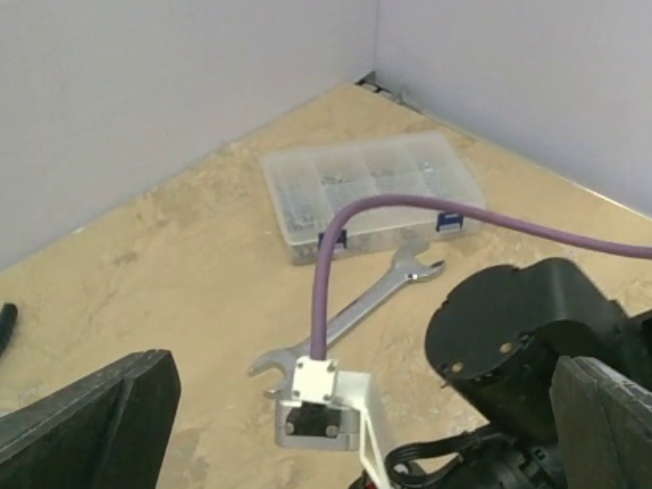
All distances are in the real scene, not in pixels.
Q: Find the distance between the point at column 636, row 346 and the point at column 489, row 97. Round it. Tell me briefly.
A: Close to 0.63 metres.
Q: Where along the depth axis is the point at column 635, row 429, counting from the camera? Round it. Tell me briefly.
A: That's 0.10 metres.
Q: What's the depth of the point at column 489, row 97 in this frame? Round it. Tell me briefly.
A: About 0.85 metres.
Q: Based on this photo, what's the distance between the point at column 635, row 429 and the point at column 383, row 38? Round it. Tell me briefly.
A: Somewhere around 0.89 metres.
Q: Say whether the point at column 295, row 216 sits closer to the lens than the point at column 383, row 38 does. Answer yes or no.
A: Yes.
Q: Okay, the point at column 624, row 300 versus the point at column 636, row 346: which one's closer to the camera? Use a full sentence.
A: The point at column 636, row 346 is closer to the camera.
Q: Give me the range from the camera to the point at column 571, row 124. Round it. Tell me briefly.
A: Somewhere near 0.78 metres.
